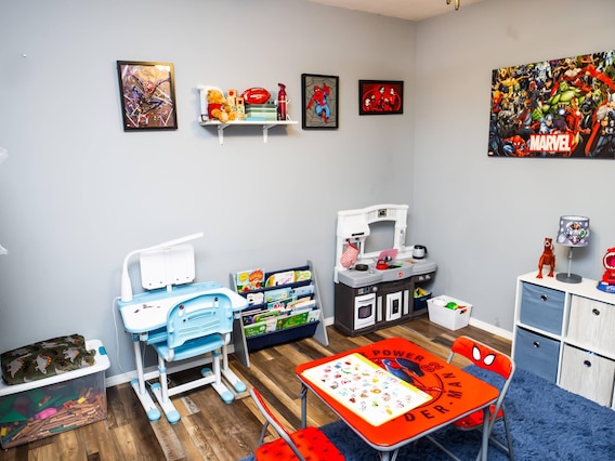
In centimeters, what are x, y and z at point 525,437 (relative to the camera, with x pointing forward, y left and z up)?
(238, -115, -109)

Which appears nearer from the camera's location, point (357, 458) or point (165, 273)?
point (357, 458)

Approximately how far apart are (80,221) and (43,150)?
44 cm

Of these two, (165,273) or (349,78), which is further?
(349,78)

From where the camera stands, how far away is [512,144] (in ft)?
10.8

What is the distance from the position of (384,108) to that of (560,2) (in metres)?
1.39

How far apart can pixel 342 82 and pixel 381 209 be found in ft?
3.60

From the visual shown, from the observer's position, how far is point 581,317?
8.77ft

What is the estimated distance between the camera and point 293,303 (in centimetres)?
340

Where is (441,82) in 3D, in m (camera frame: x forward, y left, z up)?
(3.77, -1.12, 1.24)

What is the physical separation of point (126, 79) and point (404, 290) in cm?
262

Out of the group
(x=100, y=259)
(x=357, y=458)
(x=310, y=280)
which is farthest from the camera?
(x=310, y=280)

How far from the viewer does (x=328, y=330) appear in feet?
12.1

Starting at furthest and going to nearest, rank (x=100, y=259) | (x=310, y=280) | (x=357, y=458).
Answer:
1. (x=310, y=280)
2. (x=100, y=259)
3. (x=357, y=458)

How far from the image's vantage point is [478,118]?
3.53 metres

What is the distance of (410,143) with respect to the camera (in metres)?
4.06

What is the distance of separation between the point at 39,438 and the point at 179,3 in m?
2.63

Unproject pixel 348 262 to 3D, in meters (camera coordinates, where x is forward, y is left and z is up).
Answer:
(3.60, -0.33, -0.26)

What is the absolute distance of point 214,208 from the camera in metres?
3.08

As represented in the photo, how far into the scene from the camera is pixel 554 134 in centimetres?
305

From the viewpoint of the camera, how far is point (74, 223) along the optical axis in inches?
103

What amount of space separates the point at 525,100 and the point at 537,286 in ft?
4.30

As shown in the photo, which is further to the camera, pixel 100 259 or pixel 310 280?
pixel 310 280
